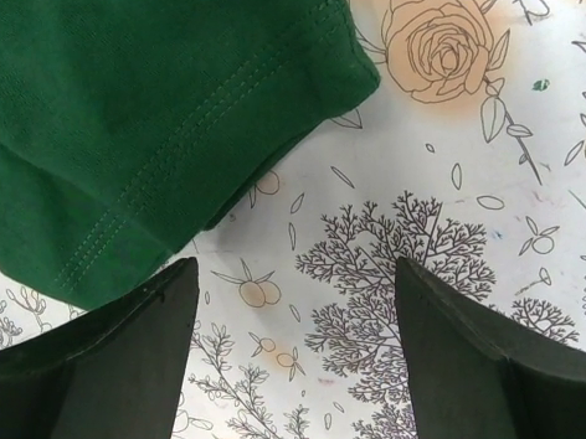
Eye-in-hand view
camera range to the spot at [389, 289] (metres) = 0.156
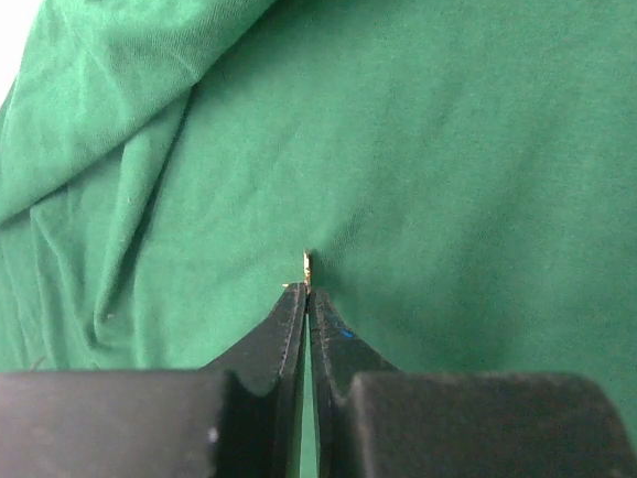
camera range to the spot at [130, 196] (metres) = 0.192
